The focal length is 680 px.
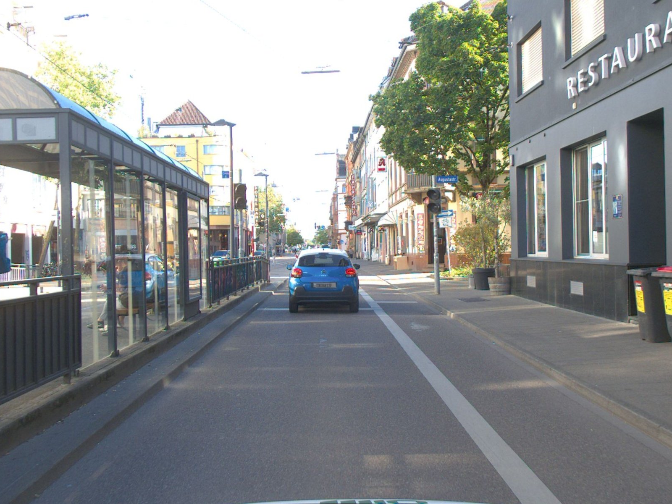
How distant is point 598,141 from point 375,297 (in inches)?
325

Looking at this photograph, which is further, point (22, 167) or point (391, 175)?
point (391, 175)

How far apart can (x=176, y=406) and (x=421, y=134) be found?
23.0 meters

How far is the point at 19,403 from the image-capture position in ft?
17.8

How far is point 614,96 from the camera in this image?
40.7 feet

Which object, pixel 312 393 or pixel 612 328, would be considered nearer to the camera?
pixel 312 393

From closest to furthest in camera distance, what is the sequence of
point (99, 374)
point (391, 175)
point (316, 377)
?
1. point (99, 374)
2. point (316, 377)
3. point (391, 175)

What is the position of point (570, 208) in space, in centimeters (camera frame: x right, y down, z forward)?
(518, -92, 1497)

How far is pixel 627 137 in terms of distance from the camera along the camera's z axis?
467 inches

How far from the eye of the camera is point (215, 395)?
7.18 metres

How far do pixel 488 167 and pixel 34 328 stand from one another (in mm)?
32384

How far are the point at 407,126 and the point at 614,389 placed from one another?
23.0 metres

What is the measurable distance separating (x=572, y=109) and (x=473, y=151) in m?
18.3

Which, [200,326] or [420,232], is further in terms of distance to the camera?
[420,232]

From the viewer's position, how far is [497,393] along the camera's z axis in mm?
7193

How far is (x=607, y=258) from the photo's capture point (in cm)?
1293

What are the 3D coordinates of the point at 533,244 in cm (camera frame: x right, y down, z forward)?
(533, -19, 1832)

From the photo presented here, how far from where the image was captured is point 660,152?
11.8 meters

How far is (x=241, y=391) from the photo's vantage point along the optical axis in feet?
24.3

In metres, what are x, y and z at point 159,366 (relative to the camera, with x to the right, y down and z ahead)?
(-2.17, 1.35, 8.37)

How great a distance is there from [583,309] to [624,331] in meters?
3.33

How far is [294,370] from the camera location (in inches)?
340

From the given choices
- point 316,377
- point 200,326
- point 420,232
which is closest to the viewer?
point 316,377
